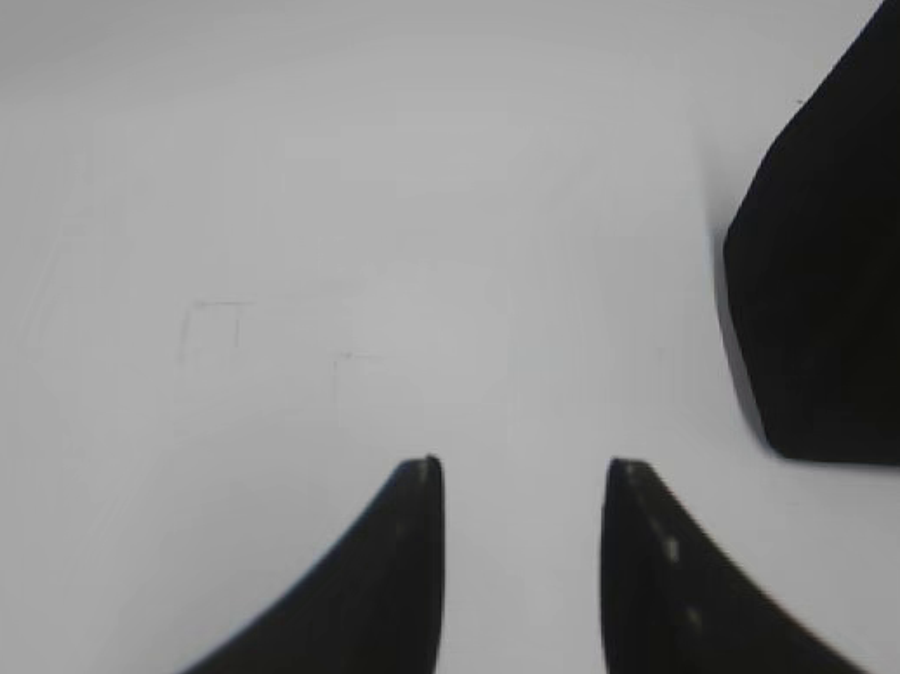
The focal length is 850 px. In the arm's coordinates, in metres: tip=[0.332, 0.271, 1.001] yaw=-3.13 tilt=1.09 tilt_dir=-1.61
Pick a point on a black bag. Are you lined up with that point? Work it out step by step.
Black bag: pixel (897, 270)
Going straight down, the gripper lands: below the picture
Offset right in the picture ≈ 0.170 m
Offset up in the picture ≈ 0.192 m
Picture right, in the arm's axes = (cos(yaw), sin(yaw)) = (cos(-3.13), sin(-3.13)) = (-1.000, -0.012)
Picture up, in the arm's axes = (-sin(yaw), cos(yaw)) = (0.012, -1.000)
Move = offset right · picture right + offset up · picture up = 0.170 · (-1.000, -0.012) + 0.192 · (0.012, -1.000) = (-0.168, -0.194) m
Goal = tip + move = (0.332, 0.271) + (-0.168, -0.194) = (0.164, 0.077) m
Distance to move = √((-0.168)² + (-0.194)²) = 0.257 m
Lined up (within 0.02 m)? 0.257 ≥ 0.02, so no
